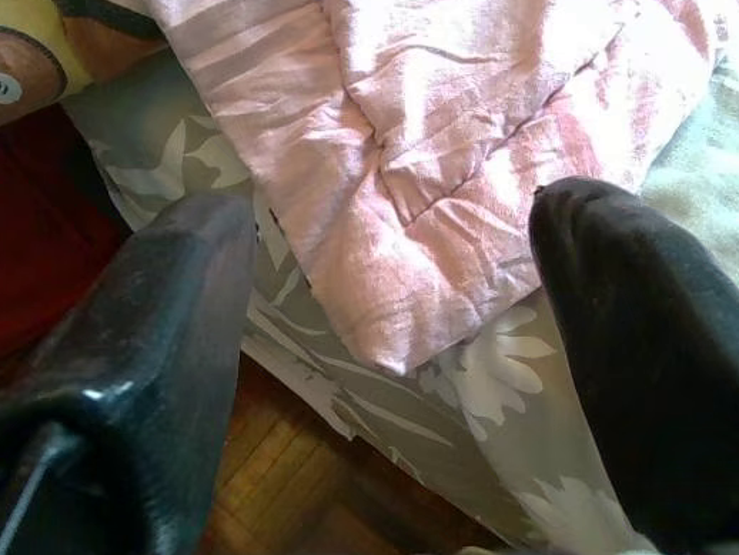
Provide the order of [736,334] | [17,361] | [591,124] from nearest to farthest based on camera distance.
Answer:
[736,334]
[591,124]
[17,361]

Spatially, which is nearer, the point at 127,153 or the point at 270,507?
the point at 127,153

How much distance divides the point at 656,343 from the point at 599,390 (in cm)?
1.7

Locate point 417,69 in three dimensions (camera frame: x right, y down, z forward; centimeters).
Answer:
(1.7, -7.4, 20.5)

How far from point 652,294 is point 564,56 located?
0.537ft

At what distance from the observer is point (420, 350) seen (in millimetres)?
200

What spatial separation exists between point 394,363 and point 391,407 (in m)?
0.101

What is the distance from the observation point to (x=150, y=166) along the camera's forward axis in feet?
0.910

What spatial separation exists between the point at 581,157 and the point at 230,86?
13.1 cm

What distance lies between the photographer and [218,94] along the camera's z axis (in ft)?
0.721

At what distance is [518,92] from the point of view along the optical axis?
19.9cm

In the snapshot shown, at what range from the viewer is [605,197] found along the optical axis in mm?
80

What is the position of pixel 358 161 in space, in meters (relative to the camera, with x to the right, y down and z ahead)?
(-0.004, -0.041, 0.206)

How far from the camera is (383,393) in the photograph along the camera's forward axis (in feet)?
0.925

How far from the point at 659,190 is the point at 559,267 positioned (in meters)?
0.140

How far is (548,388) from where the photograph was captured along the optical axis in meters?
0.209

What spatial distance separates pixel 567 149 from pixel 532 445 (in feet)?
0.385

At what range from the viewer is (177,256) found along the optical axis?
67 mm

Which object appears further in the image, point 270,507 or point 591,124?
point 270,507

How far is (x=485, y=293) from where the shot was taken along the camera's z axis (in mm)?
197

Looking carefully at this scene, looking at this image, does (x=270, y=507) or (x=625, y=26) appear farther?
(x=270, y=507)

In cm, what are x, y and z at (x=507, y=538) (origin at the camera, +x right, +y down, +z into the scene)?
(8.1, 15.4, 32.7)

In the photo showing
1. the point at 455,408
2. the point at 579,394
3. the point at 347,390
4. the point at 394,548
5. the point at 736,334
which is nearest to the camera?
the point at 736,334
